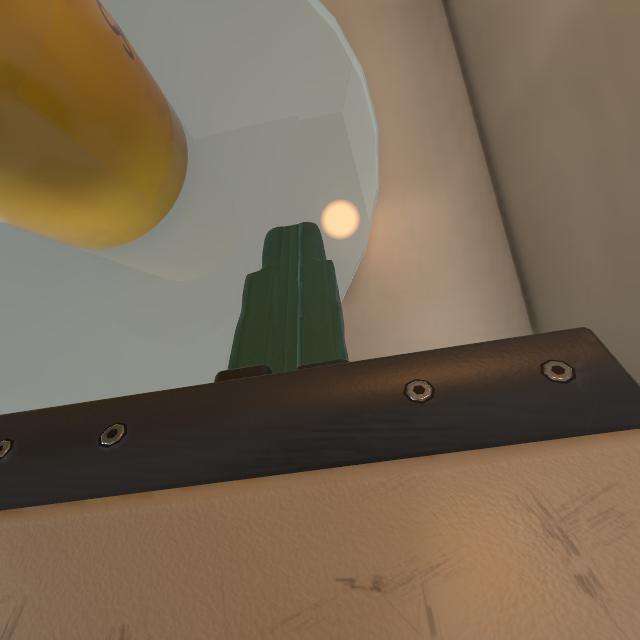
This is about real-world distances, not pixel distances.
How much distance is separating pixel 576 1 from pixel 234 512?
0.142 metres

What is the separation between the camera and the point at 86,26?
0.317ft

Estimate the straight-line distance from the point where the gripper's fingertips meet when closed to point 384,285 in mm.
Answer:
42

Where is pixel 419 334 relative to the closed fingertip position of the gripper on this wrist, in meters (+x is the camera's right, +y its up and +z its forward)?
(0.051, -0.034, 0.014)

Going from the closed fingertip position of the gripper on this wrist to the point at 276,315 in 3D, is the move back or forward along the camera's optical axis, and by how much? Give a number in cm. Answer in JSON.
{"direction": "back", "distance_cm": 4.7}

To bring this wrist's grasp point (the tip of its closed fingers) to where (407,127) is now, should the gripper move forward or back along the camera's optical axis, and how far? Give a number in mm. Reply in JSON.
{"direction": "forward", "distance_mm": 22}

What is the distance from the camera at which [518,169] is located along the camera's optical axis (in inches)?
5.79

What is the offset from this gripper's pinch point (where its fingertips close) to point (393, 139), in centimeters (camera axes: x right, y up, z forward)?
(4.1, 5.2, 2.2)

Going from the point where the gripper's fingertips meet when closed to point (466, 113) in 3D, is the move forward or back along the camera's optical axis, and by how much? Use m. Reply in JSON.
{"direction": "forward", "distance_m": 0.021}

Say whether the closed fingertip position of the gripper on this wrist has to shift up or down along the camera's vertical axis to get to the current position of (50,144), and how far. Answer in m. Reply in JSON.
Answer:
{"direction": "up", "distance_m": 0.017}

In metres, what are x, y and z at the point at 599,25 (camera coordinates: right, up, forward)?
(0.069, 0.073, 0.096)

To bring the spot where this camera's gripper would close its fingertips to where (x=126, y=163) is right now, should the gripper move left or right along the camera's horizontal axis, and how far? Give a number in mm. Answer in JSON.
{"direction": "left", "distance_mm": 53}

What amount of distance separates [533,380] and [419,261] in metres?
0.114

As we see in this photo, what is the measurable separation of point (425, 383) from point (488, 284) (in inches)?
4.69

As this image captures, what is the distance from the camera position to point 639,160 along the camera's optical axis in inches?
3.68

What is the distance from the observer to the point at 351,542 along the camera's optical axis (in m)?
0.045

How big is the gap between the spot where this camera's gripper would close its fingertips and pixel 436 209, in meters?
0.065

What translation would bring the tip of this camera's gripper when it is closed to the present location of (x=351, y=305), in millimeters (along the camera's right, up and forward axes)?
(22, -22, 17)

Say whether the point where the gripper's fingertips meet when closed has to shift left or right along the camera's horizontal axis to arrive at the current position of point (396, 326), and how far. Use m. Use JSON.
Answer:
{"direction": "right", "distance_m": 0.041}

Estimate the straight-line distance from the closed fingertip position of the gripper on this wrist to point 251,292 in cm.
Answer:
4.4
